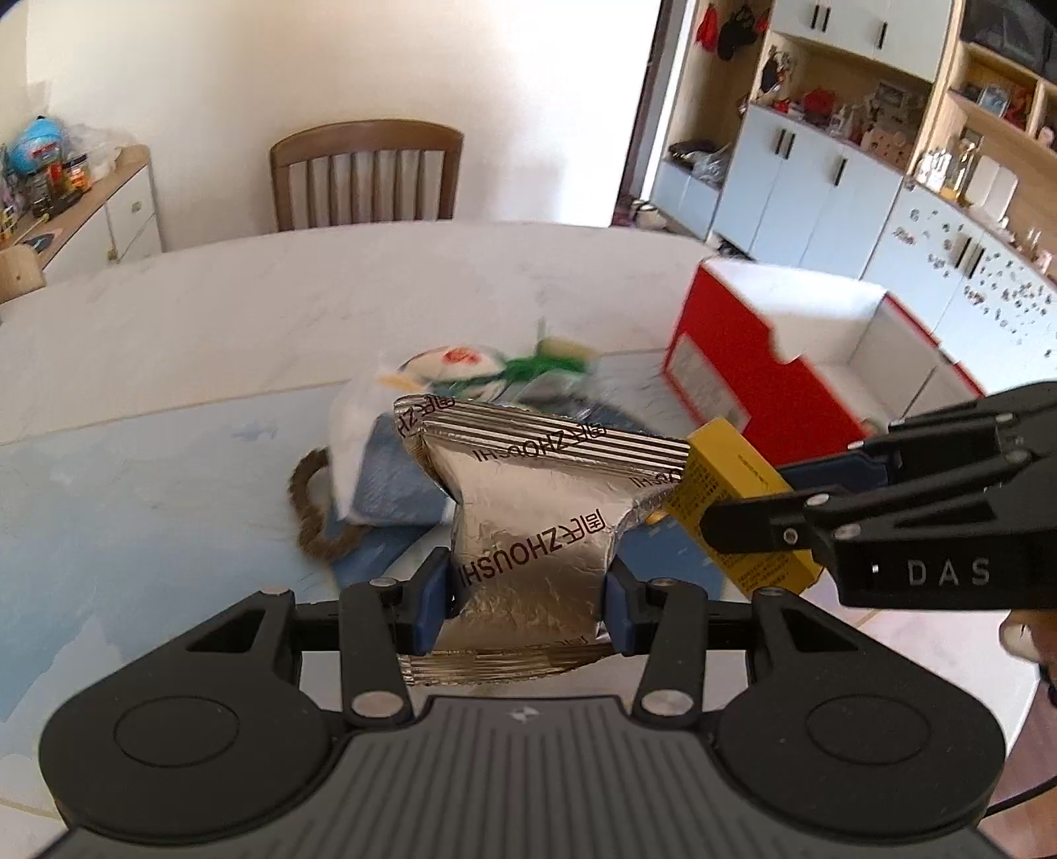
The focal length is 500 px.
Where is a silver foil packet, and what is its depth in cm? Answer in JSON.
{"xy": [548, 493], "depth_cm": 13.8}
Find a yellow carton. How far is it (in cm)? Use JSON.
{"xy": [725, 466], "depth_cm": 16.2}
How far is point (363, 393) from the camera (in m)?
0.236
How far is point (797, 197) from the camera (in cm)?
189.5
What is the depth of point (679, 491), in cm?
17.5
